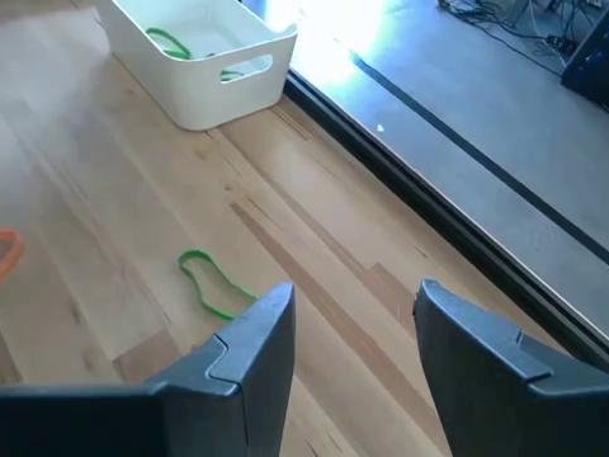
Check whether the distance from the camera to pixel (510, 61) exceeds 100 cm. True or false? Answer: true
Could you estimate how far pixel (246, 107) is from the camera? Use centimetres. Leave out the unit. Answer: 41.6
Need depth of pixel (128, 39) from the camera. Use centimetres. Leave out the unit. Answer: 38.7
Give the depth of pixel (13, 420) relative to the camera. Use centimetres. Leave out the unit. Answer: 3.5
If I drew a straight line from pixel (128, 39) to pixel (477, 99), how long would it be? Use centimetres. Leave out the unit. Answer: 205.2
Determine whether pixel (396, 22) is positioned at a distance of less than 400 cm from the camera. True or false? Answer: true
